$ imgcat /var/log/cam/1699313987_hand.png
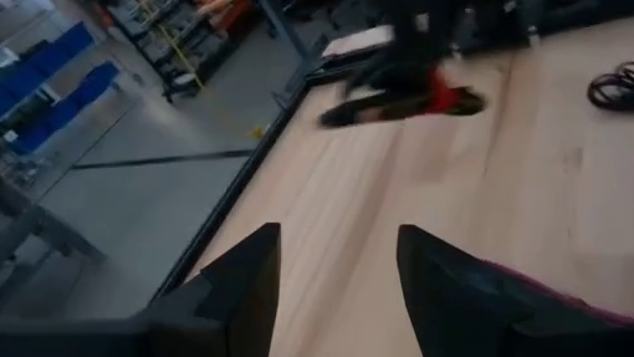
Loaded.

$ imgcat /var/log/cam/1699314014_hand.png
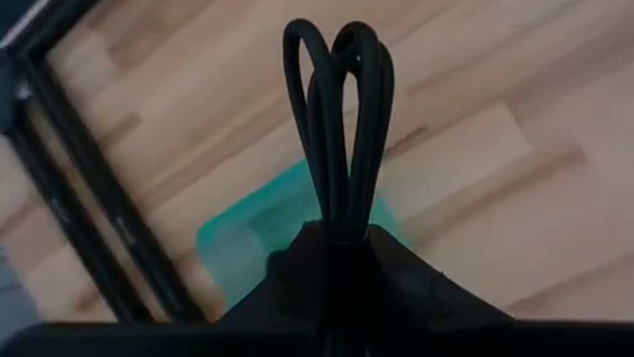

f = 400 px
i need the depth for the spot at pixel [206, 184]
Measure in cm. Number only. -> 34.8
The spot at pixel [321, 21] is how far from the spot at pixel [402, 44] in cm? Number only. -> 6.2
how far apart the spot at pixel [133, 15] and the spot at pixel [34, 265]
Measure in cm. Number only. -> 28.3
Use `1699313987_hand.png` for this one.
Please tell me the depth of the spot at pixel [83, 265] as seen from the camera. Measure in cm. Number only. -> 290.0
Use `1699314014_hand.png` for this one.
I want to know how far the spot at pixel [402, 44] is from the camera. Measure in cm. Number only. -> 28.6
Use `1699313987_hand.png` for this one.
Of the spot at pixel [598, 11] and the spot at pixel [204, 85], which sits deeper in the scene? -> spot at pixel [204, 85]
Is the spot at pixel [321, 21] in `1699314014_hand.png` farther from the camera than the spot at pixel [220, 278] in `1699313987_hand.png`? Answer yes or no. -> yes
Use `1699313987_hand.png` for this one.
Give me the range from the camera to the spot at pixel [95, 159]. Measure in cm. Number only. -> 458.0
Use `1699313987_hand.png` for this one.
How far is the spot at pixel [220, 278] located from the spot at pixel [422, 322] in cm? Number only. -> 4.7
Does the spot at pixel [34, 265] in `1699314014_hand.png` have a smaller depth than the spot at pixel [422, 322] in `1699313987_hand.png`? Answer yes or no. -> no
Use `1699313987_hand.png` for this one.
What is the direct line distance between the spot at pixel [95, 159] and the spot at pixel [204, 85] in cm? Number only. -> 153.2
